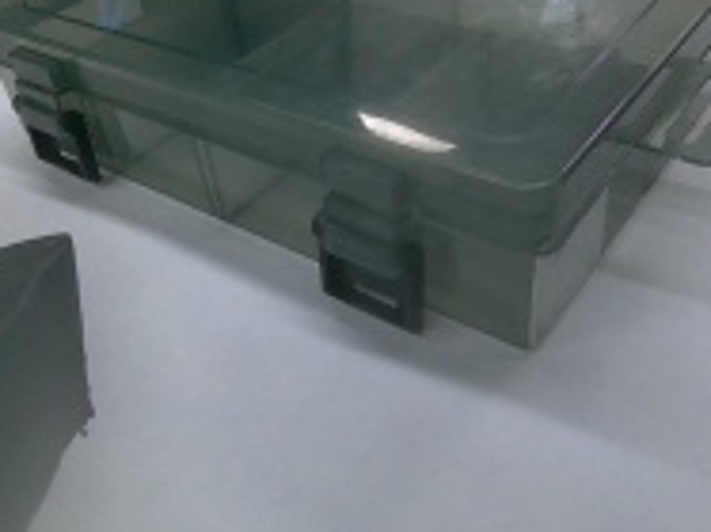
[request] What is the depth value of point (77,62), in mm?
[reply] 221 millimeters.
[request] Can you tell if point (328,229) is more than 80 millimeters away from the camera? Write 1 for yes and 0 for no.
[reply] 1
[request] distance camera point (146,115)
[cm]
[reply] Roughly 21.6 centimeters.
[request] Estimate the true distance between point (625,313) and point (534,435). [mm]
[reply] Roughly 41 millimeters in a straight line.
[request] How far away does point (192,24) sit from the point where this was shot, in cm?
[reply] I'd say 23.7 centimeters.
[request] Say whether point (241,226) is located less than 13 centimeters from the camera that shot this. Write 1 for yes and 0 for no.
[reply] 0
